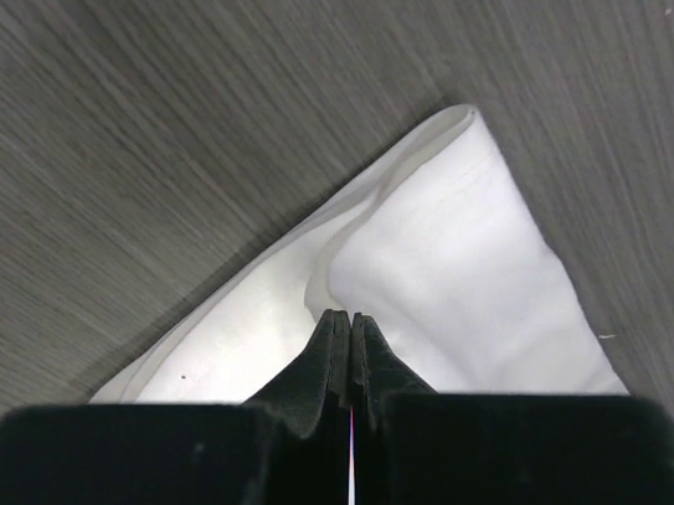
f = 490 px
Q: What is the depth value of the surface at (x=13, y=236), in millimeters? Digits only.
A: 159
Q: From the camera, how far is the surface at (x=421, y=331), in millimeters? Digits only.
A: 227
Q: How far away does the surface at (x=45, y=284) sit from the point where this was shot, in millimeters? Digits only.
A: 167
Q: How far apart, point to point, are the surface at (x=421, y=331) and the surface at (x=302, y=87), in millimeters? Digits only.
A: 121
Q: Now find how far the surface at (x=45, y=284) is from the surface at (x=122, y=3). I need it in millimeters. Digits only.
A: 93
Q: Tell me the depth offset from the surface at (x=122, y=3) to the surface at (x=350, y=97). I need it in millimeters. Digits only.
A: 33
